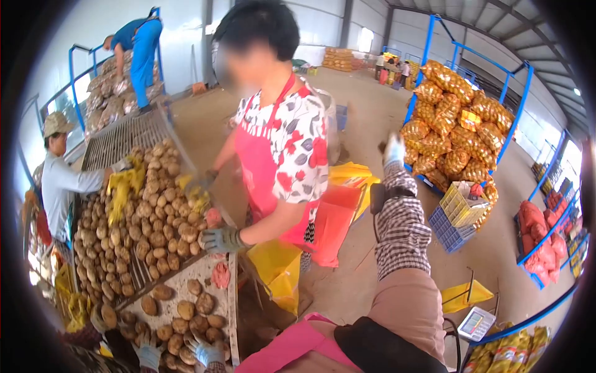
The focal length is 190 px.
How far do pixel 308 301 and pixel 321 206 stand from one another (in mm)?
772

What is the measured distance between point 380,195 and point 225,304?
0.62 metres

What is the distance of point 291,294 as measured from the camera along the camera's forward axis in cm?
101.1

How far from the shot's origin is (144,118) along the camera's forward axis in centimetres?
135.8

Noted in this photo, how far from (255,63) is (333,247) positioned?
1243 millimetres

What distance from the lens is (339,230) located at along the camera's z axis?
1201 millimetres

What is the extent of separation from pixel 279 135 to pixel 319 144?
0.11 metres

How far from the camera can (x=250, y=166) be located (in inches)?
22.67

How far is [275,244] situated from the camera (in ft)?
3.06

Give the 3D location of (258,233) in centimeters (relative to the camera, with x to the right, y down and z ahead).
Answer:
(-15.4, 15.7, 60.9)

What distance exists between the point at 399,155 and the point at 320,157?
22.1cm

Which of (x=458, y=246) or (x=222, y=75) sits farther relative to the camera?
(x=458, y=246)

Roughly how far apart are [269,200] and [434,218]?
218.9 centimetres

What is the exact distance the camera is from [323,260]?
144.7cm

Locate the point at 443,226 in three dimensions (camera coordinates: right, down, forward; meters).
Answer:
(1.667, 0.493, 1.812)

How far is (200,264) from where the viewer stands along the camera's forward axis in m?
0.62

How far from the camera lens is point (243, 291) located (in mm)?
1192

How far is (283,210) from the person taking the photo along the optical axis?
1.729ft

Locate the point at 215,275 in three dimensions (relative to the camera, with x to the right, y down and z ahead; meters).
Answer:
(-0.306, 0.308, 0.555)
